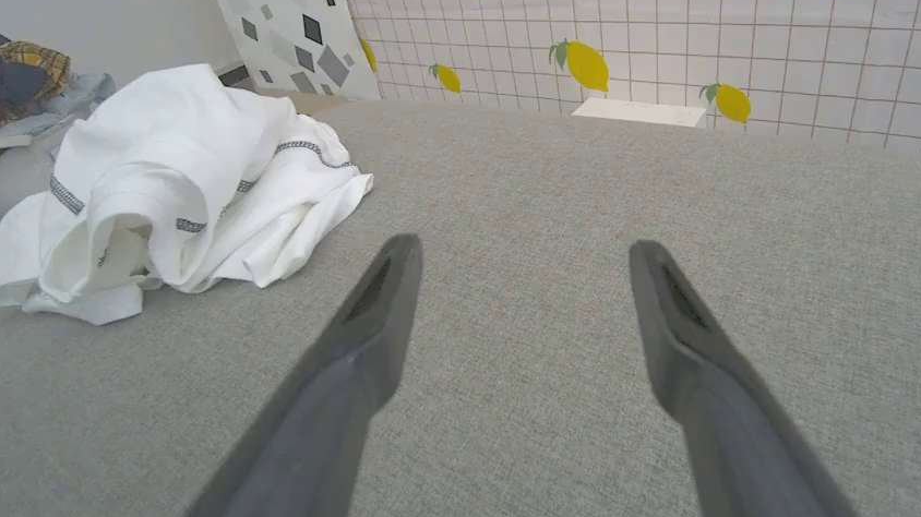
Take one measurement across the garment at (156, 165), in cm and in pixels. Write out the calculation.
True size ≈ 13.3 cm
Endpoints: (136, 79), (186, 292)
Apparent size = √((186 − 136)² + (292 − 79)²) = 219 px
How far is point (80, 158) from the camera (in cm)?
33.0
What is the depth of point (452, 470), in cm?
19.3
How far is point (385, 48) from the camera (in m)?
1.241
